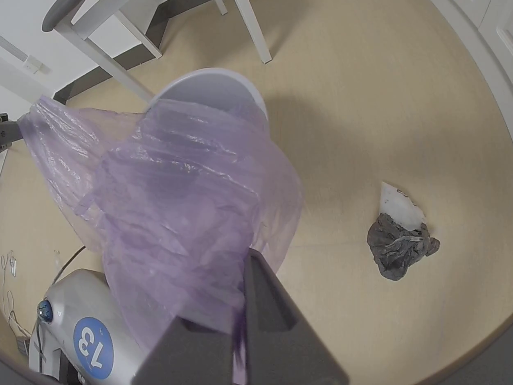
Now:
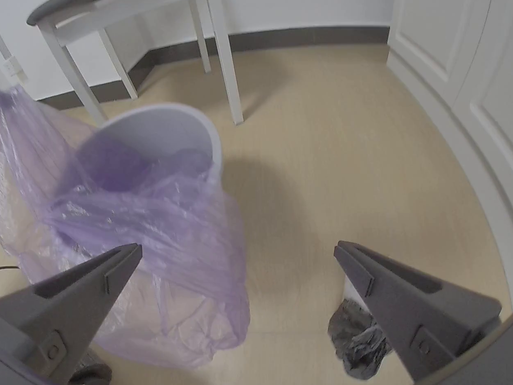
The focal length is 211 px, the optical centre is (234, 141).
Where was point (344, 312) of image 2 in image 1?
[379, 225]
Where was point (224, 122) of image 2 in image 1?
[253, 63]
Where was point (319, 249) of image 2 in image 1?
[356, 171]
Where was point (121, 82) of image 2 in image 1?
[142, 45]
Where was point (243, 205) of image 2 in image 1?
[285, 140]
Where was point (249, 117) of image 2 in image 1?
[277, 53]
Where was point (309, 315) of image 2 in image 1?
[352, 229]
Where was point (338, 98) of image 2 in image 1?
[362, 21]
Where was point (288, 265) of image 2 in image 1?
[330, 188]
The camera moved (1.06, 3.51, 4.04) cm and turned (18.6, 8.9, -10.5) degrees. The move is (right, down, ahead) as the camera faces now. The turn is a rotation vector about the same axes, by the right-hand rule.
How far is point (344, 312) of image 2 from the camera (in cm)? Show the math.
In image 1: (379, 225)
Lens distortion: too large to triangulate
Depth ≈ 18.9 cm
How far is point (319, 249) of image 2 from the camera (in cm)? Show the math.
In image 1: (356, 171)
Lens distortion: too large to triangulate
Depth ≈ 33.9 cm
